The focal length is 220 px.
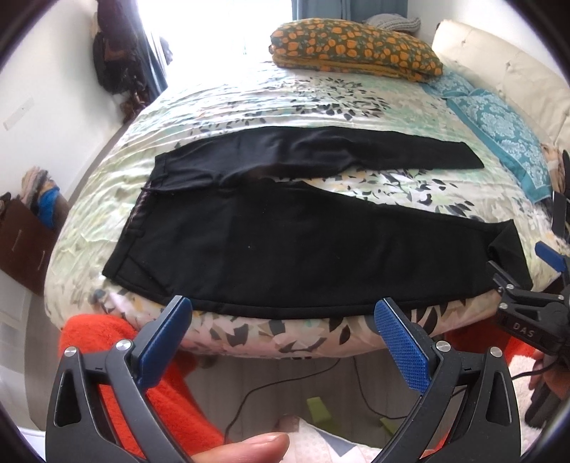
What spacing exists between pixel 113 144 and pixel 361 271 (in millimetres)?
2530

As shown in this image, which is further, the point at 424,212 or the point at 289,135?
the point at 289,135

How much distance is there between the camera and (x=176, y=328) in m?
0.089

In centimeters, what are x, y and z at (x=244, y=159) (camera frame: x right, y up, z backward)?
(-7.9, 16.0, -43.6)

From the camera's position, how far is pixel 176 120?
0.633 meters

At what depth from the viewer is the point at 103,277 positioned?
30.3 centimetres

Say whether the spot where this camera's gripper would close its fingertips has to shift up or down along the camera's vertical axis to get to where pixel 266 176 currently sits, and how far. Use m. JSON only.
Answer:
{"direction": "up", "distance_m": 0.143}

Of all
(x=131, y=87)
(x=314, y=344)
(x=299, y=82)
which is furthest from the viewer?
(x=131, y=87)

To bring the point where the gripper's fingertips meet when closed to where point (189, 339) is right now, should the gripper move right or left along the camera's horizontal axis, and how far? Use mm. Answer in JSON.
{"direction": "left", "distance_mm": 125}

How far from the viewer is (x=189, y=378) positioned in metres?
0.594

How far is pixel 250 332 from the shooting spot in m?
0.255

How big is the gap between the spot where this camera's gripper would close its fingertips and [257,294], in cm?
15.1

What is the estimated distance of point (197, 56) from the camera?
2.262 metres

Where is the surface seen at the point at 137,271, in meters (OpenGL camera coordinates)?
(-0.234, -0.057, -0.298)

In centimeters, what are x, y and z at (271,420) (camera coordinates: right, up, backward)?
(-3.4, -58.2, -51.6)

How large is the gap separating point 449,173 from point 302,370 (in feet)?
2.336

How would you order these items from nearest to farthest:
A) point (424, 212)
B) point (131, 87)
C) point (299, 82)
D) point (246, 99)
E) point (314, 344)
1. point (314, 344)
2. point (424, 212)
3. point (246, 99)
4. point (299, 82)
5. point (131, 87)

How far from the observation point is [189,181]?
39.9 centimetres

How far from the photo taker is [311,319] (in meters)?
0.260

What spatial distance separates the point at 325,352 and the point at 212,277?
0.601ft

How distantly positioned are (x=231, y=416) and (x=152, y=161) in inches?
32.09

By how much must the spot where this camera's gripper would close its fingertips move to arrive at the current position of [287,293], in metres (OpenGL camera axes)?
(0.007, -0.038, -0.143)

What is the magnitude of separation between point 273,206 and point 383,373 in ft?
2.133

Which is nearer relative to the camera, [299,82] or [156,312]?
[156,312]

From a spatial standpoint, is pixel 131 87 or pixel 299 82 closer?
pixel 299 82

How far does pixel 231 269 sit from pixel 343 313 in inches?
6.28

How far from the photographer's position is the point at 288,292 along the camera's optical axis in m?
0.274
